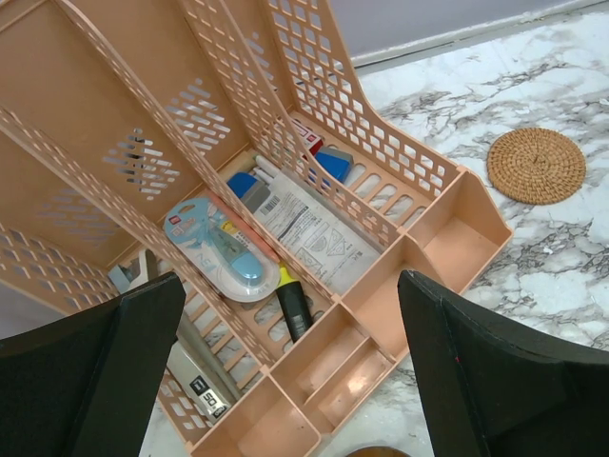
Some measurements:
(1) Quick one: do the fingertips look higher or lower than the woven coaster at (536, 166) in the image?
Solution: Lower.
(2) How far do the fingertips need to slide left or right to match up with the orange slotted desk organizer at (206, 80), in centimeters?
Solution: Left 10 cm.
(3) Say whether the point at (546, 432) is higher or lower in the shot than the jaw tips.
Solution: Lower.
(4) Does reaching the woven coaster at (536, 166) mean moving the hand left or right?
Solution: Right.
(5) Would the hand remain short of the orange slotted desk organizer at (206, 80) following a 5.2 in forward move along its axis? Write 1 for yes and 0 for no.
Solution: 1
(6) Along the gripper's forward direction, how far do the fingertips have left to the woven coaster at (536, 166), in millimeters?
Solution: 232 mm.
